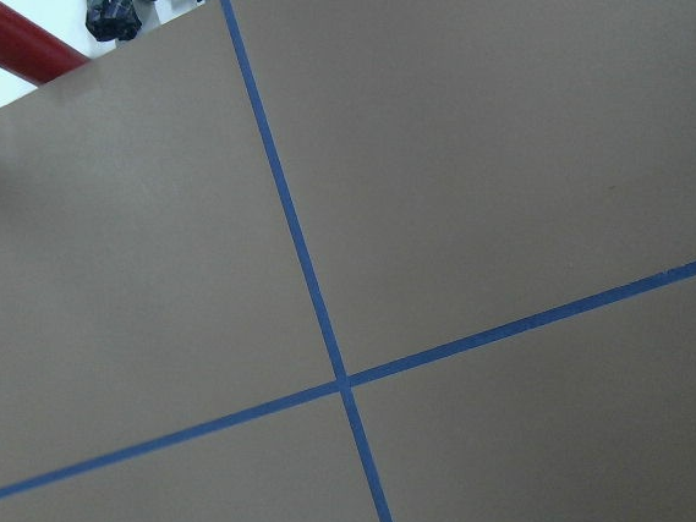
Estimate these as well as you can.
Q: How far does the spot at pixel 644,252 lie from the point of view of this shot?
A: Roughly 43.8 cm.
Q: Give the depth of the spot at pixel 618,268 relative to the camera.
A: Somewhere near 44.2 cm.
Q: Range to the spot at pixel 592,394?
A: Close to 43.7 cm.
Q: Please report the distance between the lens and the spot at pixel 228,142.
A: 54.6 cm.
